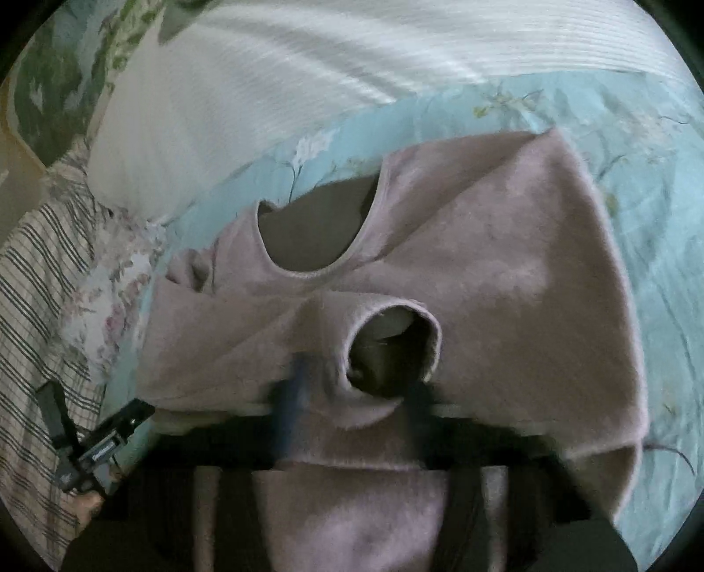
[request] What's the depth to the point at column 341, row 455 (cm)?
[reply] Approximately 13.4 cm
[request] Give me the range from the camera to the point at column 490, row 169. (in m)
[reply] Approximately 0.172 m
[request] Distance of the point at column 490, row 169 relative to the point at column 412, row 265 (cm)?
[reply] Approximately 9.9 cm
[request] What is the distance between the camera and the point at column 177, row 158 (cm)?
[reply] Approximately 37.9 cm
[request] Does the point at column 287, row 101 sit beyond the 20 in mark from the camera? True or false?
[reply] False
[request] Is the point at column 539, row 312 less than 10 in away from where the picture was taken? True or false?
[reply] True
